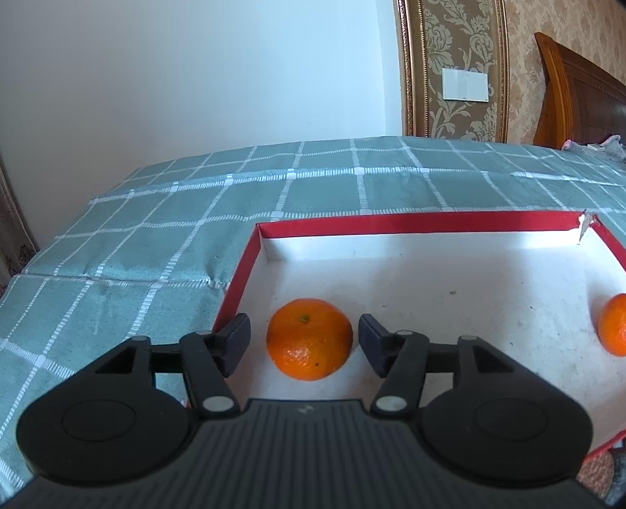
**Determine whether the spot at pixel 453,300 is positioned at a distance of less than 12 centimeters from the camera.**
No

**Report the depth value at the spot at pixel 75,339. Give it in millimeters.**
The camera is 176 millimeters from the spot at pixel 75,339.

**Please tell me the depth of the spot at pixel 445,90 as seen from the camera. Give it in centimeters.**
Close to 64.2 centimeters.

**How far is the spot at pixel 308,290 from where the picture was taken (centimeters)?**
Depth: 20.5 centimeters.

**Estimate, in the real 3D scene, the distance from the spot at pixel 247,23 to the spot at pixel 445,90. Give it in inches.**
I'd say 21.1 inches.

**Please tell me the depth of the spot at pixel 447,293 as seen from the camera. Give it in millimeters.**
It's 187 millimeters away.

